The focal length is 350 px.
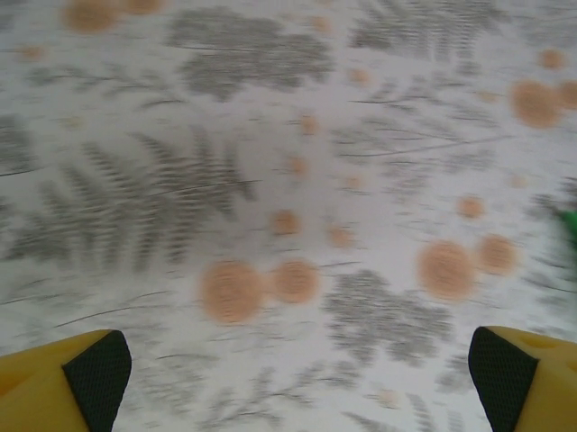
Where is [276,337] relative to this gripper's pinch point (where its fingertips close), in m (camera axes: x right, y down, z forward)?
(-0.011, 0.041, 0.124)

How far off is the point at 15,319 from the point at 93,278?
4.6 centimetres

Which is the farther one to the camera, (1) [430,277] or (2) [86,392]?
(1) [430,277]

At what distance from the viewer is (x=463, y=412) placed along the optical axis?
21.7 centimetres

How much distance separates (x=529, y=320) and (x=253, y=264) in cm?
19.4

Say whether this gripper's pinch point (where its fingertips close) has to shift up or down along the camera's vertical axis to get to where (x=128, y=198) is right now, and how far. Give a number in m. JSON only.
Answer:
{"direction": "up", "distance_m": 0.046}

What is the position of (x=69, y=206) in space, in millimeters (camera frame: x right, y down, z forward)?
(-144, -7, 225)

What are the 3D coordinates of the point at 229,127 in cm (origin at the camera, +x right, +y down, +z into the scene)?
(-4.5, -6.5, 25.6)

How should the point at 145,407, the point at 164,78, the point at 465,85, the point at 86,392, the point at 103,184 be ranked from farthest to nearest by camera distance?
the point at 465,85 → the point at 164,78 → the point at 103,184 → the point at 145,407 → the point at 86,392

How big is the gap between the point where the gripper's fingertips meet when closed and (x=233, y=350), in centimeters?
13.3

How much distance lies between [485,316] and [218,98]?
24.5 cm

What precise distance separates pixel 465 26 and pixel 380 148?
15.7cm

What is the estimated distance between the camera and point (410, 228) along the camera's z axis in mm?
249

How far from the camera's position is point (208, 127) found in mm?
254

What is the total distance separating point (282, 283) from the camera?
0.746 ft

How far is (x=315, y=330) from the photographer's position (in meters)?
0.221

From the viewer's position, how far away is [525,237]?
258 mm

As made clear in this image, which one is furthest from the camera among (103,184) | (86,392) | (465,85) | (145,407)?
(465,85)

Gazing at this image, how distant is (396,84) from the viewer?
285mm

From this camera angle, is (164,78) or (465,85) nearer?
(164,78)

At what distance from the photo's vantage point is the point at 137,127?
0.247 metres

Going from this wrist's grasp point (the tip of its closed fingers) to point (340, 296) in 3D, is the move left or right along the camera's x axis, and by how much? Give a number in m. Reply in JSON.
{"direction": "right", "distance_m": 0.030}

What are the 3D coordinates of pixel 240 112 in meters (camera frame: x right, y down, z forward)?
(-0.038, -0.077, 0.260)

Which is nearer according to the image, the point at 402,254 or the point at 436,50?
the point at 402,254

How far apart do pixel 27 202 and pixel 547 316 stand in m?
0.358

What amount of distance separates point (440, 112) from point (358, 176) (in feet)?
0.309

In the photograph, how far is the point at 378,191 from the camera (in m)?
0.255
